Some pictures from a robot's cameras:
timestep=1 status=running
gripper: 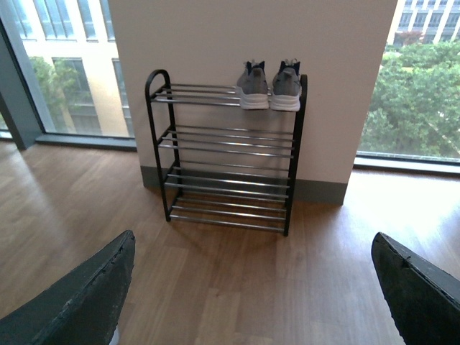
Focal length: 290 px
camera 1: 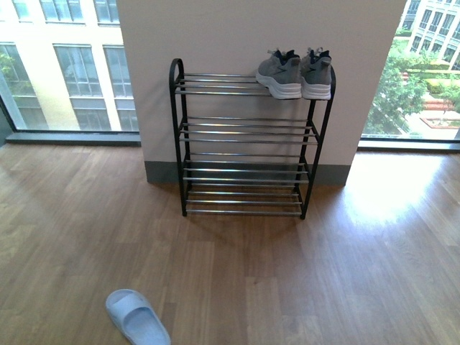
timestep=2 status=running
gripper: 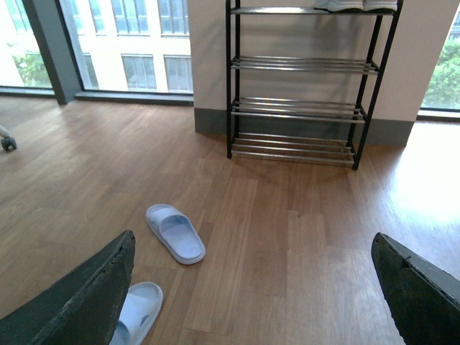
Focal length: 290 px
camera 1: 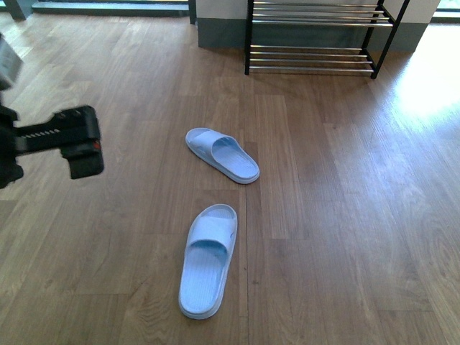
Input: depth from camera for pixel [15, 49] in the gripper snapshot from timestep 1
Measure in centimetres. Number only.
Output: 157.3
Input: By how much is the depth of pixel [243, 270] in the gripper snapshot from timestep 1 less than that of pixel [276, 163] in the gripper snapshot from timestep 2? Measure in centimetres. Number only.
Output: 22.2
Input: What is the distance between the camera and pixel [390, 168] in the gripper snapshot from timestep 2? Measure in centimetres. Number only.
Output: 110.8
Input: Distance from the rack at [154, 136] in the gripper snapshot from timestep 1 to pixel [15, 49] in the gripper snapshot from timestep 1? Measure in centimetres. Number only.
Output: 120.5
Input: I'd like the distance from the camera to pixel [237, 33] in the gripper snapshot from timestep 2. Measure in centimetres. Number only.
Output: 110.6
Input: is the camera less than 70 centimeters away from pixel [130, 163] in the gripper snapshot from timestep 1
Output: nope
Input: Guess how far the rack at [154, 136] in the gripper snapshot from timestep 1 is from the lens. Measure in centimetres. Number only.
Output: 103.1
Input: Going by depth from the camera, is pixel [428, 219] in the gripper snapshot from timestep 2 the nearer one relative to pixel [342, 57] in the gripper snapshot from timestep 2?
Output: yep
